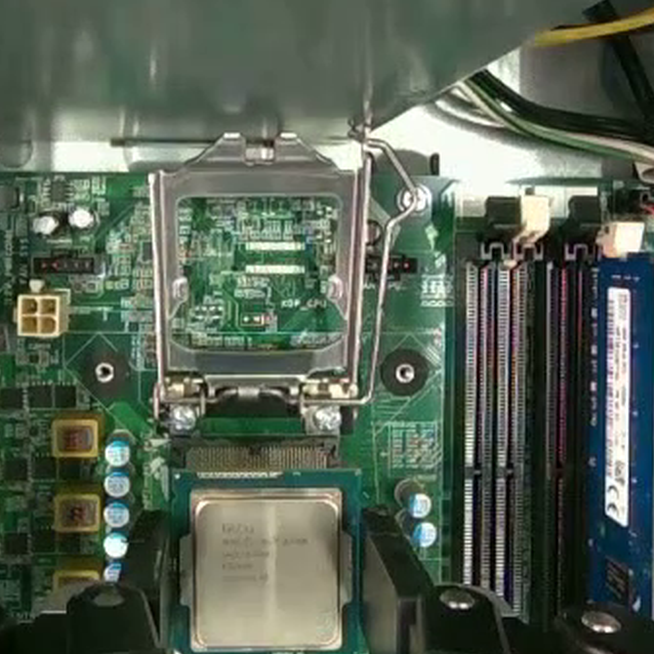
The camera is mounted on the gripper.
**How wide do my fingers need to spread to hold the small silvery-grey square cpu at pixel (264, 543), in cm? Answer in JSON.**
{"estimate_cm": 2.8}

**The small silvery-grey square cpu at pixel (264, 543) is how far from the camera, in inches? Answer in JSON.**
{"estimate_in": 5.9}

